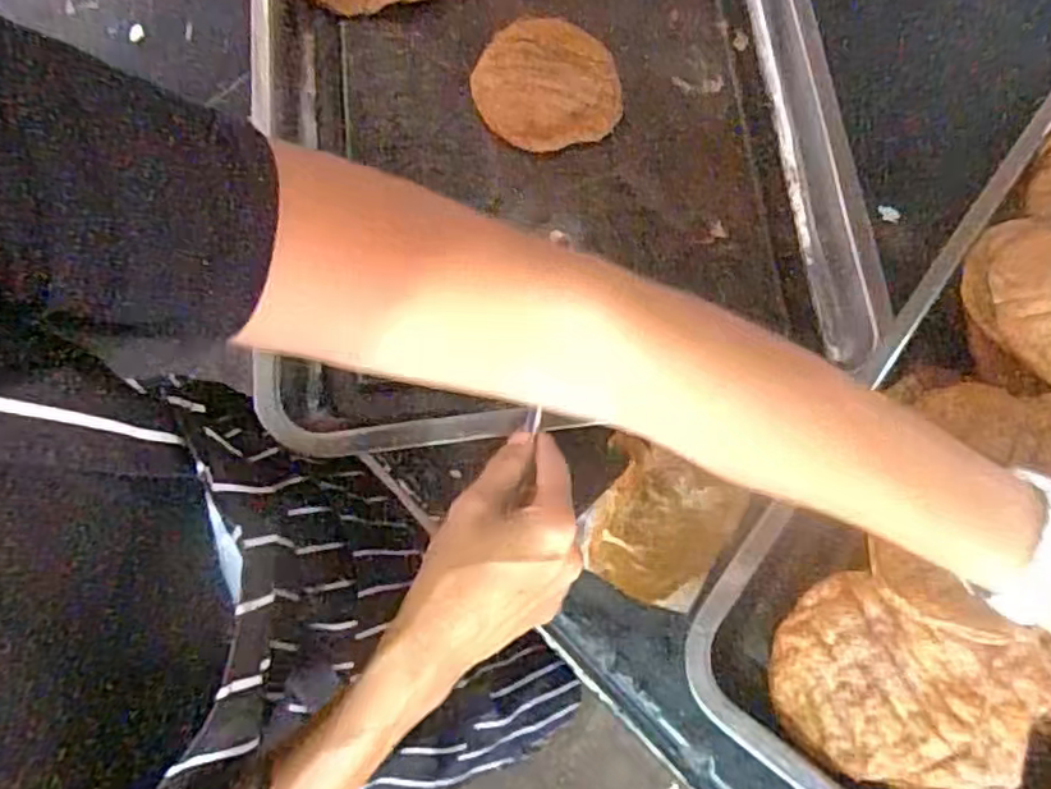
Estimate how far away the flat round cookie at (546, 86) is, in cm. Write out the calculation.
Opposite edges: (468, 87), (622, 87)
True size ≈ 11.0 cm
Size in pixels = 622 - 468 = 154 px
Focal length ≈ 770 px
Distance from the camera = focal length · true size / size in pixels = 770 · 11.0 / 154 = 55.0 cm
